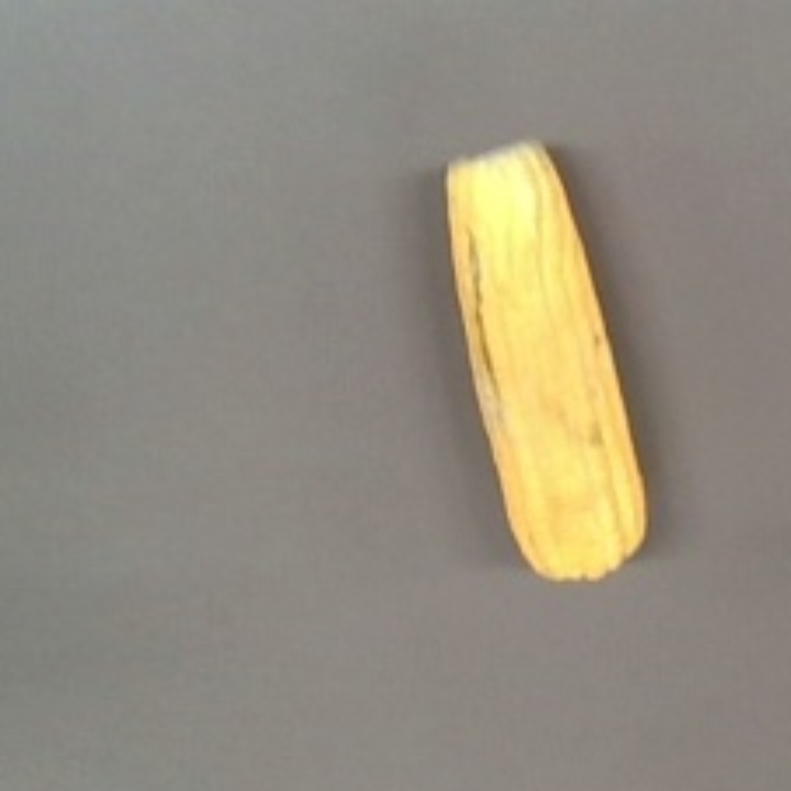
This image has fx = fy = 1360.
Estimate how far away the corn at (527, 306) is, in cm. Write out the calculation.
Actual size ~ 15.2 cm
Opposite edges: (490, 155), (596, 579)
Size in pixels = sqrt((596 - 490)**2 + (579 - 155)**2) = 437 px
Distance = focal length * actual size / size in pixels = 1360 * 15.2 / 437 = 47.3 cm
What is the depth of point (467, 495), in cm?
52.3
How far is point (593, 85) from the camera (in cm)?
47.6
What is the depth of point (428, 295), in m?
0.499
